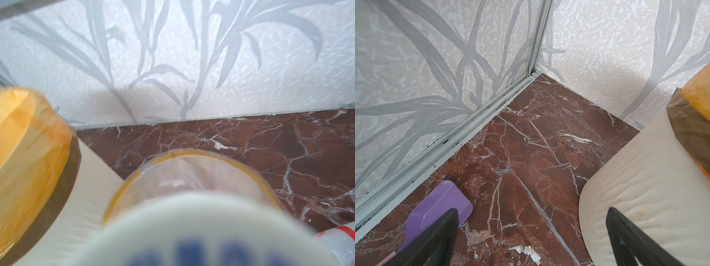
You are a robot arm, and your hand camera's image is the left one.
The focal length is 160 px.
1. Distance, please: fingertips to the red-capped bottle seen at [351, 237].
~31.1 centimeters
